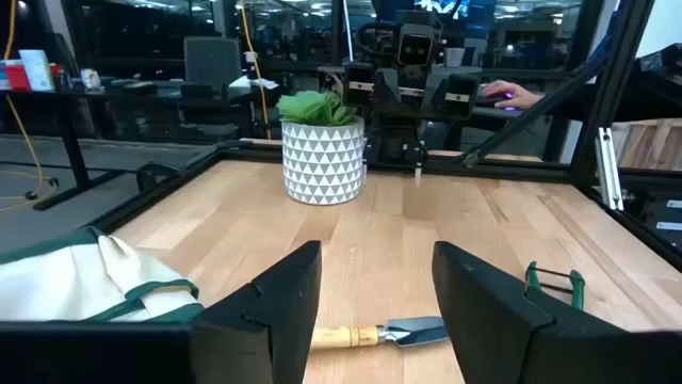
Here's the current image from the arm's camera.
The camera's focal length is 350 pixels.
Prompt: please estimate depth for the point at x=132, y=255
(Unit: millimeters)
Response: Depth: 296 millimeters.

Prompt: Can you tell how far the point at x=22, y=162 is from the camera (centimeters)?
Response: It's roughly 298.3 centimeters from the lens.

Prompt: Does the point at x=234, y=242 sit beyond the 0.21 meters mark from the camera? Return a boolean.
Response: True

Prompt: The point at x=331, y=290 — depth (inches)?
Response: It's about 14.4 inches away.

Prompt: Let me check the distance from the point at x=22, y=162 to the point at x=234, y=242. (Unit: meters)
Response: It's about 3.696 meters.

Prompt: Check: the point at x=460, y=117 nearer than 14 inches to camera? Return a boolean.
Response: False

